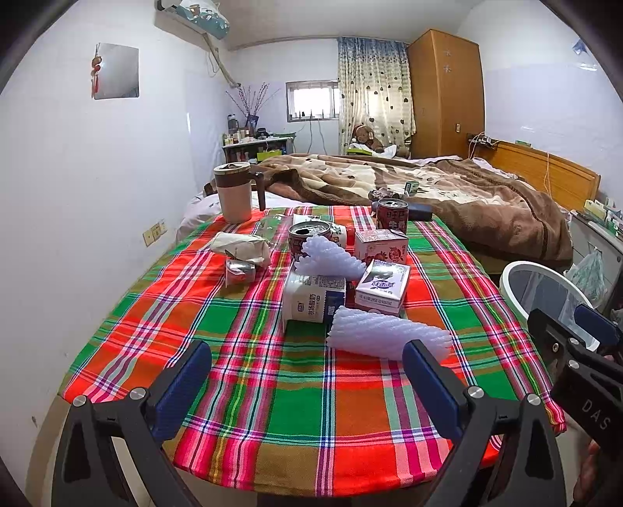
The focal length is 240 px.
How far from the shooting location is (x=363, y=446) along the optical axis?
13.7 cm

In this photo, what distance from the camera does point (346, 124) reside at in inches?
90.87

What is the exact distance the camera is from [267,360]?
212 mm

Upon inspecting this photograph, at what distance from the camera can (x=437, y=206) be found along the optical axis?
726 mm

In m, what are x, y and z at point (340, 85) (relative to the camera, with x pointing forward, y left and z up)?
(2.068, -0.352, 2.120)

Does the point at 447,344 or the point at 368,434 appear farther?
the point at 447,344

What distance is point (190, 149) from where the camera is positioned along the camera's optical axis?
5.254 feet

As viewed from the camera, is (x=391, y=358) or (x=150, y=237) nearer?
(x=391, y=358)

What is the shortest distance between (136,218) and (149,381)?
1.340 meters

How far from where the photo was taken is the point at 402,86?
195.7 cm

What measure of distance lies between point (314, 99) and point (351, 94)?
45.1 centimetres

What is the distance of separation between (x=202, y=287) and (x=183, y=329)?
8.5 cm

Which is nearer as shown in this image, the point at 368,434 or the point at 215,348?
the point at 368,434

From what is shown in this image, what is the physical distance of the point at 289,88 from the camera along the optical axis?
7.120 feet

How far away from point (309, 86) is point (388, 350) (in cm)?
299.6

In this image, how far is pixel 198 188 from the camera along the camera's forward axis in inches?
70.91

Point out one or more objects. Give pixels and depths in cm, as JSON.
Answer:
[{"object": "ribbed lilac foam sleeve", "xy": [385, 335], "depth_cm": 19.4}]

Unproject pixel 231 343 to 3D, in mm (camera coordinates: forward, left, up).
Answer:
(232, 80, -71)
